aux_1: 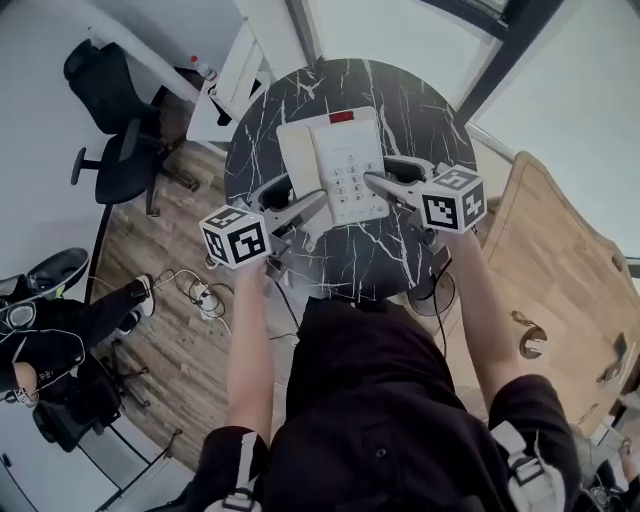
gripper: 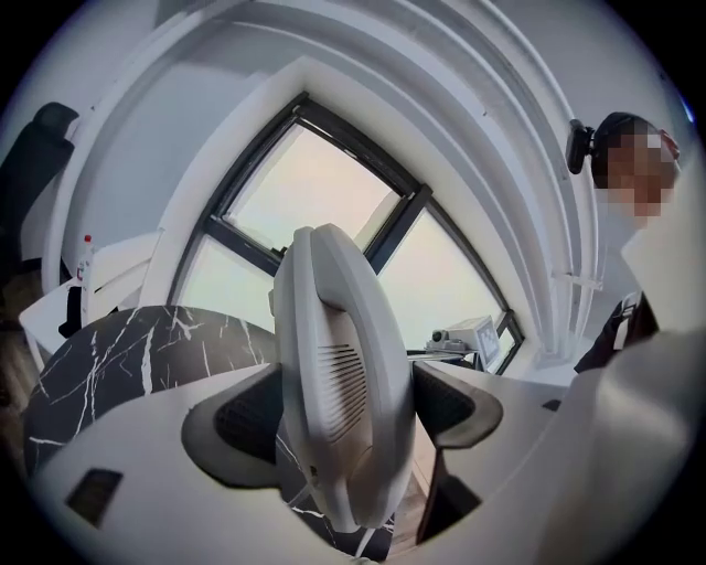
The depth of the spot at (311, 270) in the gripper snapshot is 92 mm.
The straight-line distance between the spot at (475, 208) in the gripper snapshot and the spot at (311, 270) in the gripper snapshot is 1078 mm.
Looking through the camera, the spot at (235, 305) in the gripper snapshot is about 882 mm away.
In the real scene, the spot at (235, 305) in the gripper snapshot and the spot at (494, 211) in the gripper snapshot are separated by 1640 mm, point to point.
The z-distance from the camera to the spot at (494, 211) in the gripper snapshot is 760 mm.
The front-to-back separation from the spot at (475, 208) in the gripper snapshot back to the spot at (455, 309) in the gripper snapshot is 496 mm.
